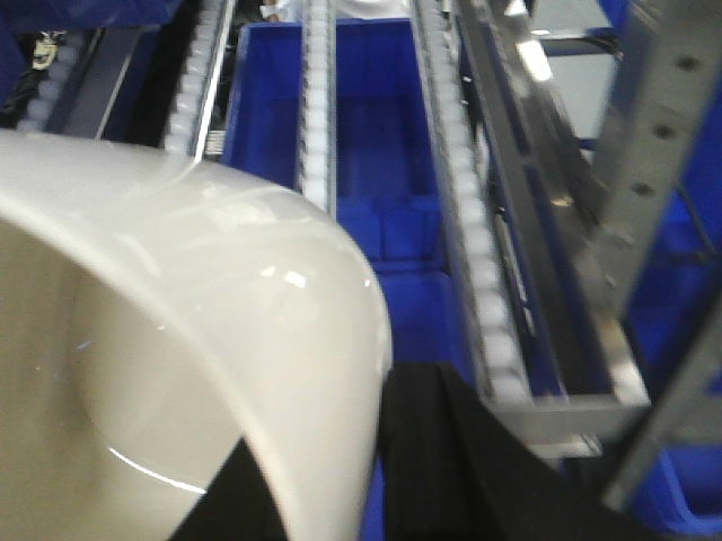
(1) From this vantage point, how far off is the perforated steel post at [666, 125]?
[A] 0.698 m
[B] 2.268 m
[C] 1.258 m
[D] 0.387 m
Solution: D
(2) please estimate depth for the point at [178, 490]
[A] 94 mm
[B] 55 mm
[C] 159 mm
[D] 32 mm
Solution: C
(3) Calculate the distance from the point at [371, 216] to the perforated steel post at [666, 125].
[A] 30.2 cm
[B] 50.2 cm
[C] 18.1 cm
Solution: B
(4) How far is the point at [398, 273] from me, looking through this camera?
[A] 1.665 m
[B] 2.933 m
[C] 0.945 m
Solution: C
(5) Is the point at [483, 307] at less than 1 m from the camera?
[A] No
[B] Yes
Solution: B
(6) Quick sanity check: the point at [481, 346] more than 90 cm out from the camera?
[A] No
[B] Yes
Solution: A
